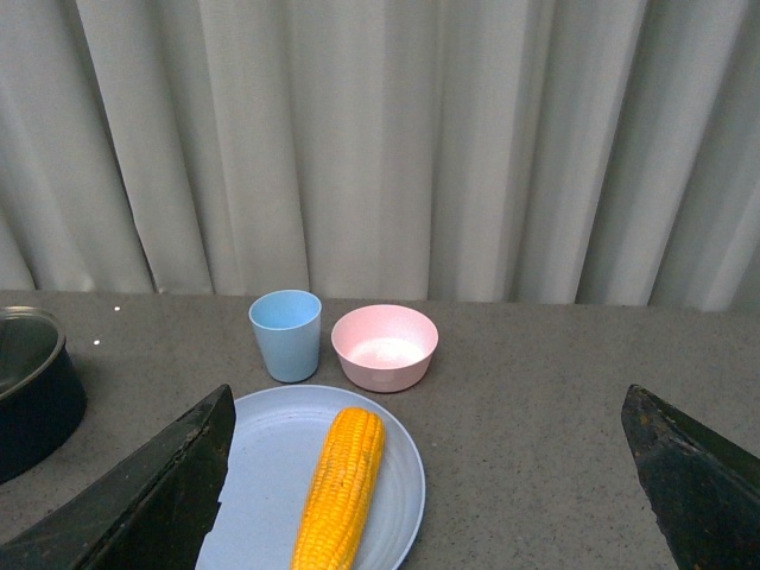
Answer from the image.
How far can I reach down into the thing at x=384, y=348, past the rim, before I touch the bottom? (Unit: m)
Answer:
0.04
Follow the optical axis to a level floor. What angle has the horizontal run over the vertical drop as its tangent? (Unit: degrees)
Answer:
60
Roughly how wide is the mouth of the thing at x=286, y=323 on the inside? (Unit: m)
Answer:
0.07
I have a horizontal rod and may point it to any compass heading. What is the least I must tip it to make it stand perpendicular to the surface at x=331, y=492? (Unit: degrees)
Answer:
84
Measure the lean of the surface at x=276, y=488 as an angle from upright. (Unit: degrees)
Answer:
89
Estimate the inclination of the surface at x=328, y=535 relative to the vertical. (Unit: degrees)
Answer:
72
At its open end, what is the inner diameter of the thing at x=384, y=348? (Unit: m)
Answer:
0.11
